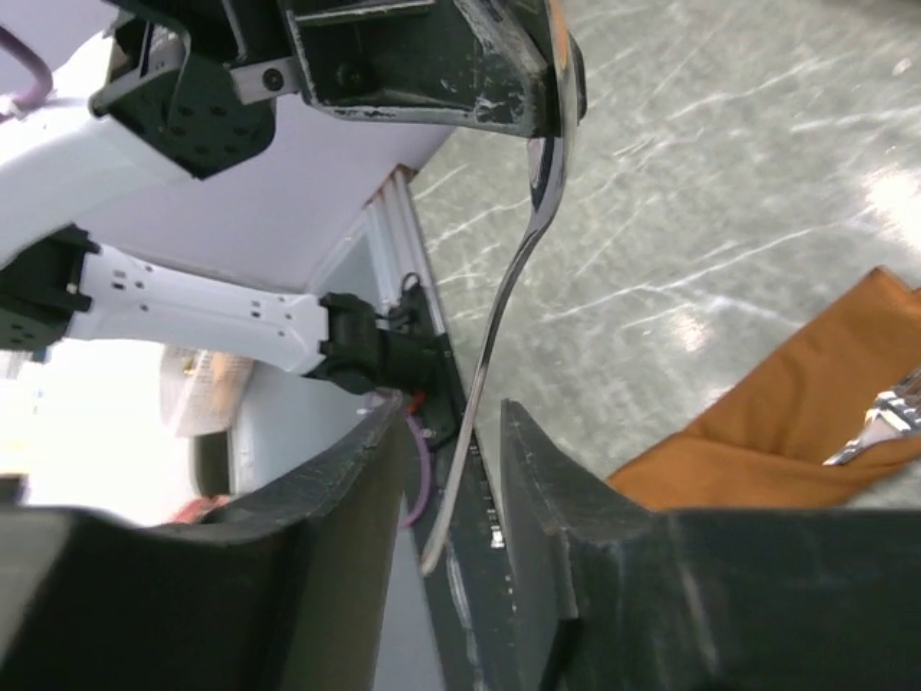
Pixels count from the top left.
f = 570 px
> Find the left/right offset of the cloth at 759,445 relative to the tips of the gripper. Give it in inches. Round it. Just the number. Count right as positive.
7
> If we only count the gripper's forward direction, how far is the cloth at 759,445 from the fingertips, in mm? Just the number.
97
